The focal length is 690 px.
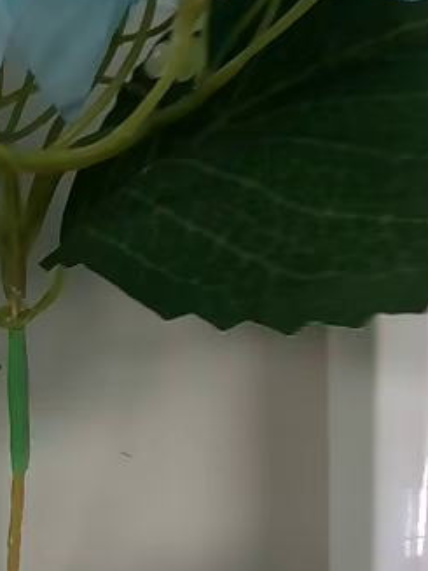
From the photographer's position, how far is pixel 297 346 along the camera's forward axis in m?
0.175

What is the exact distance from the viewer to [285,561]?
18.6cm

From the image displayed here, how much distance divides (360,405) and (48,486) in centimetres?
8.6

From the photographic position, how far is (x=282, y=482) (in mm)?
181

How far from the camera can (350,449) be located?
0.485ft

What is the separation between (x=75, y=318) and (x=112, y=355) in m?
0.013

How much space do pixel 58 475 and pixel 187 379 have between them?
43 millimetres

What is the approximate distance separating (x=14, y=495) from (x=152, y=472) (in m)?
0.037

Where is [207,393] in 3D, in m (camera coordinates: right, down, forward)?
(-0.002, 0.028, 0.176)

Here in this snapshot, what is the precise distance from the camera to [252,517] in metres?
0.183

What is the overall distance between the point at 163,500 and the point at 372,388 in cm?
7.2

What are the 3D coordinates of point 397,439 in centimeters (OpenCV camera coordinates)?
(3.6, 3.0, 13.9)

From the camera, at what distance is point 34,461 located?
0.177m

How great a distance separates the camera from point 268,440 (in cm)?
17.9

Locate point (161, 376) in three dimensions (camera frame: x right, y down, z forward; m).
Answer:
(-0.013, 0.023, 0.174)

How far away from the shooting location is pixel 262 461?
0.180 metres

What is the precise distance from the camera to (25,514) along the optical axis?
0.180 meters
